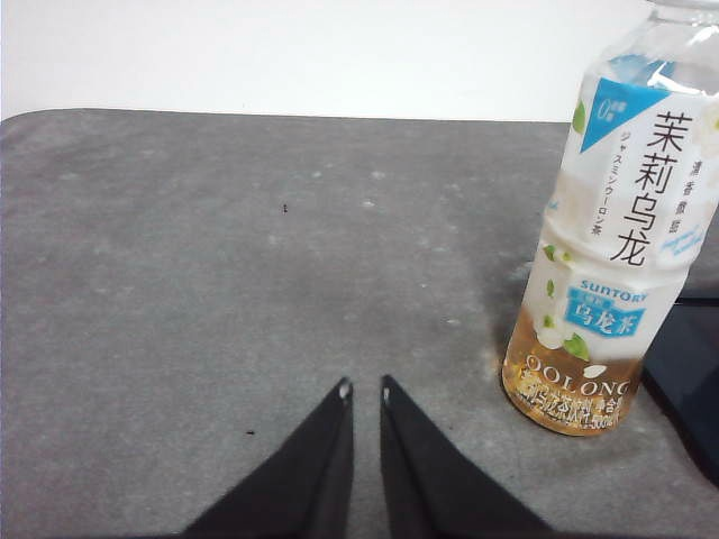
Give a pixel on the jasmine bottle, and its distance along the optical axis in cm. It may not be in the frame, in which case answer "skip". (612, 225), 19.7 cm
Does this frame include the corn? nope
